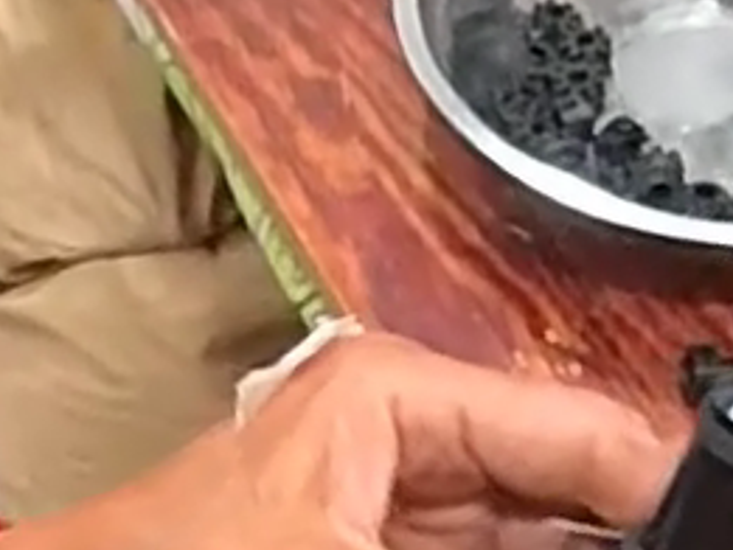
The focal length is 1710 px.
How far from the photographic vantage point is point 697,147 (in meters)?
0.589

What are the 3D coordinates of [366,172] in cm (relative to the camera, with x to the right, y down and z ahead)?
(0.0, -3.5, 58.8)

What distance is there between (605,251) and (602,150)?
0.041 metres

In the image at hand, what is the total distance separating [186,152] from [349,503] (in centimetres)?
66.4

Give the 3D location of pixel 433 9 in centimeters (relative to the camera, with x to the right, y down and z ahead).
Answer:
(2.2, -8.8, 56.5)

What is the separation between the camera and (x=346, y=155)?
0.594m

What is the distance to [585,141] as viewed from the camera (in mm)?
576

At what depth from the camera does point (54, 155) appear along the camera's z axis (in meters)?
1.042

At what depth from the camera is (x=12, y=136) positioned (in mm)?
1058

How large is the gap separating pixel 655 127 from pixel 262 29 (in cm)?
15.5

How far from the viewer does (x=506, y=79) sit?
0.599 meters

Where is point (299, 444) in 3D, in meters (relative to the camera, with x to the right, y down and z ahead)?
(-0.013, 0.032, 0.327)

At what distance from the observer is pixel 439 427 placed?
32.6 cm

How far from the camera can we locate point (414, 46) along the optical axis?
542 millimetres

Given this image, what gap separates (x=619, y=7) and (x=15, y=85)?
50.8cm

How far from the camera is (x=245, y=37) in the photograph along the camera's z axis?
0.648 m
